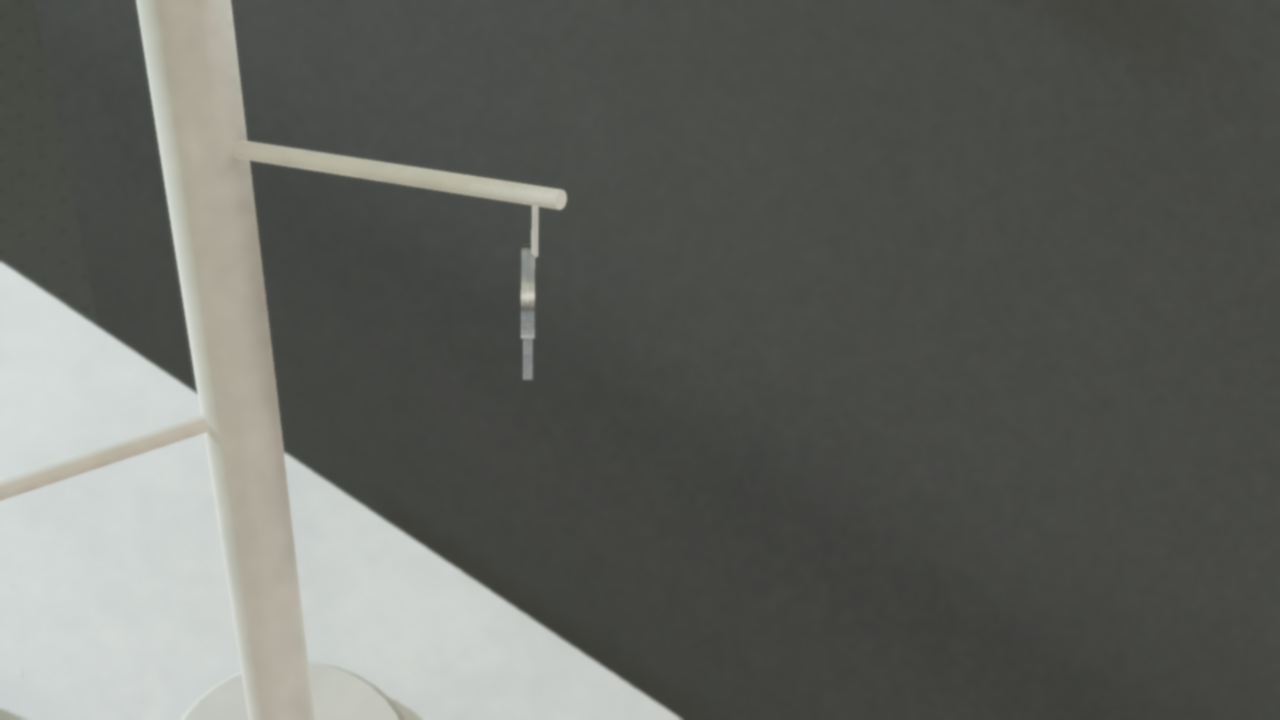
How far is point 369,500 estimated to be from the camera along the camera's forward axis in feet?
4.901

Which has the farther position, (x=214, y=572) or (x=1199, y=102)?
(x=214, y=572)

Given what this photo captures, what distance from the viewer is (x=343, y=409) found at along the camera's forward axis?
4.729ft

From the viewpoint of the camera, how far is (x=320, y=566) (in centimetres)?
119.0

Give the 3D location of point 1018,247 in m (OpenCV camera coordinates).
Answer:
(0.138, -0.041, 1.005)

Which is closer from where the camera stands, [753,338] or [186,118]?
[186,118]

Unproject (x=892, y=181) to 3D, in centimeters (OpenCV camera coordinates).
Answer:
(9.4, -6.7, 102.6)

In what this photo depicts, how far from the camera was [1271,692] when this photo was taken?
3.564 feet

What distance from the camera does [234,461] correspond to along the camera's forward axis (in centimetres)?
92.2

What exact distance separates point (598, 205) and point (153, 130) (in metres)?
0.311

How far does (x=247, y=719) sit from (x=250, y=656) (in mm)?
111

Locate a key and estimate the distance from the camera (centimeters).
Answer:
(527, 307), 76.4 centimeters

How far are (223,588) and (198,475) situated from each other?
61 mm

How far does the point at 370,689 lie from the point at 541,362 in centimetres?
20.6

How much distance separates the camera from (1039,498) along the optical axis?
1099 millimetres

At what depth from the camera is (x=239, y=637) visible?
1020 millimetres

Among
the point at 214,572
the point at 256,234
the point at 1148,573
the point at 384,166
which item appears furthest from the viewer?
the point at 214,572

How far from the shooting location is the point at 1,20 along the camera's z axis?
2.564 meters
